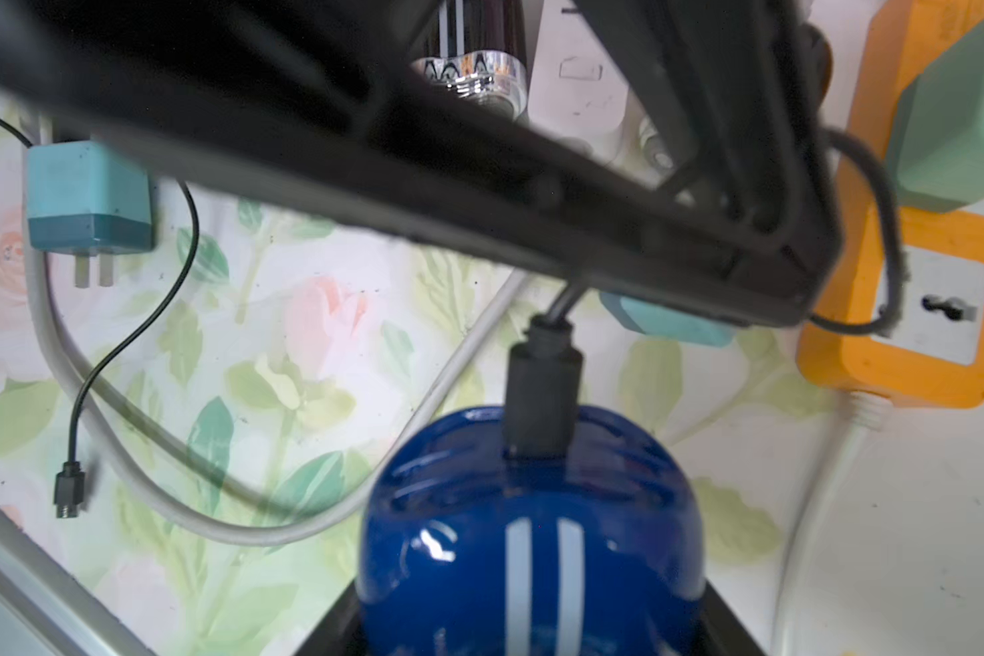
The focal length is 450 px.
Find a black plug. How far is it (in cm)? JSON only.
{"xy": [68, 489], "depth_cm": 20.5}
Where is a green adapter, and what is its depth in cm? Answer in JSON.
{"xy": [968, 143], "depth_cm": 12.2}
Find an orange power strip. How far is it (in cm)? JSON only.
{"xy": [933, 366], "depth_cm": 15.2}
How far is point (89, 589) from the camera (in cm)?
20.8
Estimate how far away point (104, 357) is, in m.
0.220
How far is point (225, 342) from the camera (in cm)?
21.3
